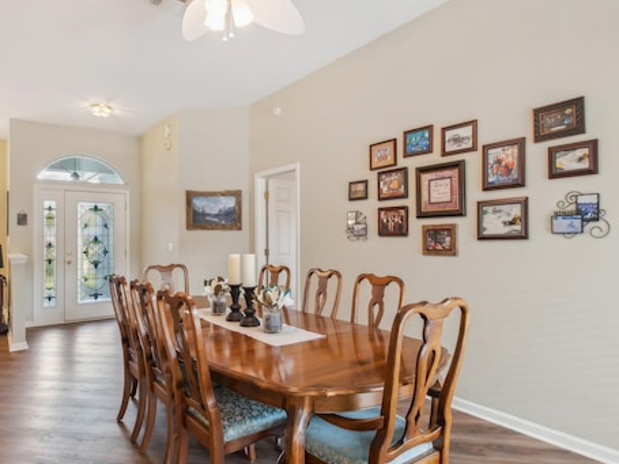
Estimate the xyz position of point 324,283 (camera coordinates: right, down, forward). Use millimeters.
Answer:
(97, 369, 2738)

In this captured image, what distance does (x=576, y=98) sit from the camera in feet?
7.67

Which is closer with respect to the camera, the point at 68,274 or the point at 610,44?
the point at 610,44

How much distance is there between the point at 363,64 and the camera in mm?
3541

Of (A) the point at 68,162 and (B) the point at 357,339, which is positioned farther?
(A) the point at 68,162

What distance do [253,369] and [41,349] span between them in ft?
12.9

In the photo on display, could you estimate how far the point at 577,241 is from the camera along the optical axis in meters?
2.33

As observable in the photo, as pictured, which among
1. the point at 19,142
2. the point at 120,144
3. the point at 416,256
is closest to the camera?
the point at 416,256

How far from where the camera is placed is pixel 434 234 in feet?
9.77

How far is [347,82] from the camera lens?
3.69 meters

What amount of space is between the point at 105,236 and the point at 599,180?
236 inches

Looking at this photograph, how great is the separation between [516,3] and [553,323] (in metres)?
2.01

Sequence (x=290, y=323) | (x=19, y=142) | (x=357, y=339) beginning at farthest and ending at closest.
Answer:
1. (x=19, y=142)
2. (x=290, y=323)
3. (x=357, y=339)

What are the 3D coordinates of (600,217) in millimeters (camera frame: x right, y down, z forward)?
(1580, -77, 2243)

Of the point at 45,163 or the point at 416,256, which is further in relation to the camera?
the point at 45,163

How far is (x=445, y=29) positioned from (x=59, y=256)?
5.57m

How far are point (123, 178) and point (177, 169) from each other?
167 cm

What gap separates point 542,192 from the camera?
246 cm

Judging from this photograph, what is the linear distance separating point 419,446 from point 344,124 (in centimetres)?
289

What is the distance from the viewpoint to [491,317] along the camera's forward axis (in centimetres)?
268

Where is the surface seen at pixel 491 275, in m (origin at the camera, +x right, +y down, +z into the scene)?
(1.21, 0.30, 2.69)

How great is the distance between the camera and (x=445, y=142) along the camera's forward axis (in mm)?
2934

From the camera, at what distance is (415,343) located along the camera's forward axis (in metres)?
1.91
